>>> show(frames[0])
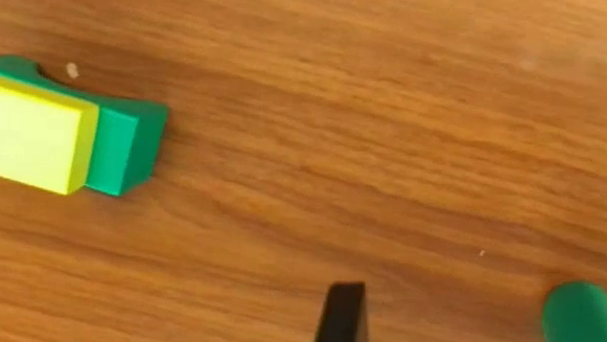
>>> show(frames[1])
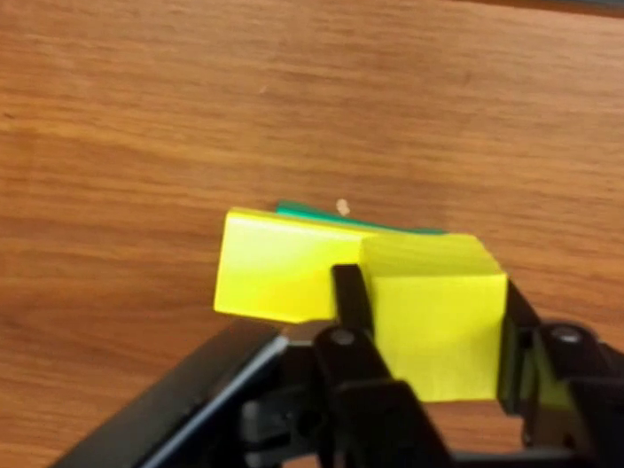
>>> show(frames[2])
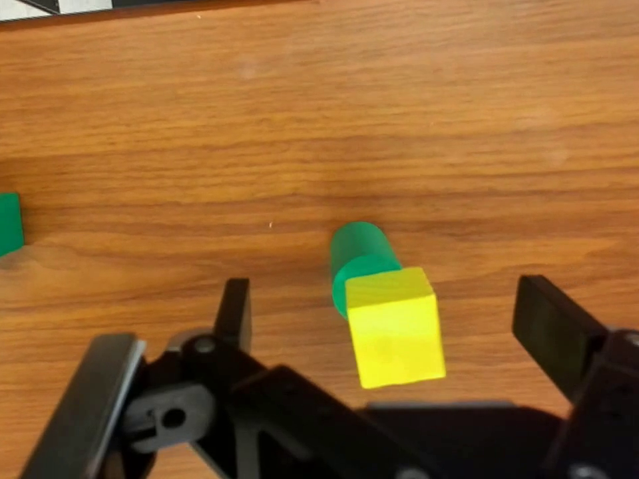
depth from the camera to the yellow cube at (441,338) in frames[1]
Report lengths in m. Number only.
0.145
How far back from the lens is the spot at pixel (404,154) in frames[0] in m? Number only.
0.291
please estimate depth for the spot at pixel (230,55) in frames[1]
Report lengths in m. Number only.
0.225
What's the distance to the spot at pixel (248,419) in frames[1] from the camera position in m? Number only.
0.113
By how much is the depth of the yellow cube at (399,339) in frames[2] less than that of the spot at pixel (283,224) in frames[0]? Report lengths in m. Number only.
0.135
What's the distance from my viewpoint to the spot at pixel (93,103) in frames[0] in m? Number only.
0.274
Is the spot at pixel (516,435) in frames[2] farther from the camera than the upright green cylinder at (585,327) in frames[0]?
no
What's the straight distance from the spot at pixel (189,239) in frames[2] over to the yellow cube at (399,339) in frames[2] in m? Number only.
0.131
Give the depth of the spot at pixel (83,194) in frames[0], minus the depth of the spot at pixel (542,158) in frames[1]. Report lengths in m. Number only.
0.089
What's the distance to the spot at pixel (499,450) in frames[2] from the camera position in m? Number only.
0.087
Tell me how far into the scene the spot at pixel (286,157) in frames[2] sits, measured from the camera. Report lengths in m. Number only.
0.244
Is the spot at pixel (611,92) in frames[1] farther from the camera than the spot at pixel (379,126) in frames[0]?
no
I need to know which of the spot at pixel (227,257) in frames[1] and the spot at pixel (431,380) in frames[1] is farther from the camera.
spot at pixel (227,257) in frames[1]
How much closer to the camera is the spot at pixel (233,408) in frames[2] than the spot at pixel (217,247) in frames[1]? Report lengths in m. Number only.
0.137
